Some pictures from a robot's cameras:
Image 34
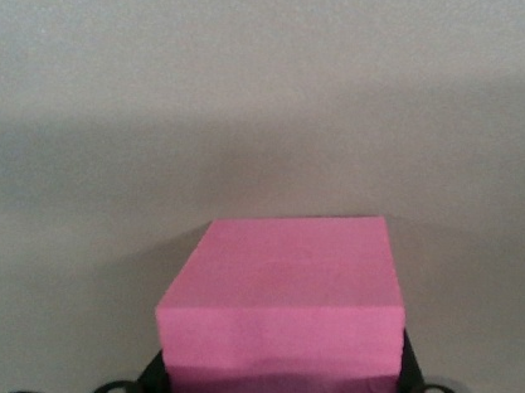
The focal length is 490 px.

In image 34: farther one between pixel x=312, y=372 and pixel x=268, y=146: pixel x=268, y=146
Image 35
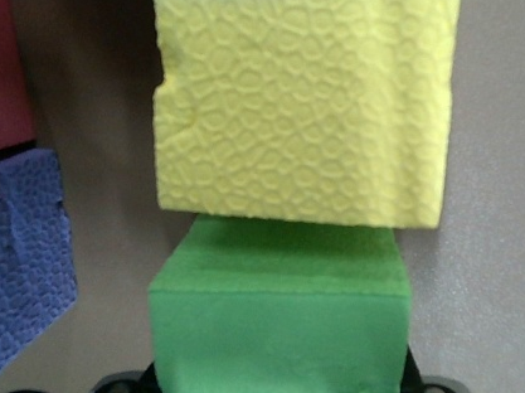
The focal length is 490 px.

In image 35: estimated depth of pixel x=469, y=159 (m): 0.149
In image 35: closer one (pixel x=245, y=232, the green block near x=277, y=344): green block near x=277, y=344
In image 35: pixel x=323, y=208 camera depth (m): 0.100
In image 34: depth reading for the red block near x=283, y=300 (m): 0.117
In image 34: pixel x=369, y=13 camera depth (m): 0.144
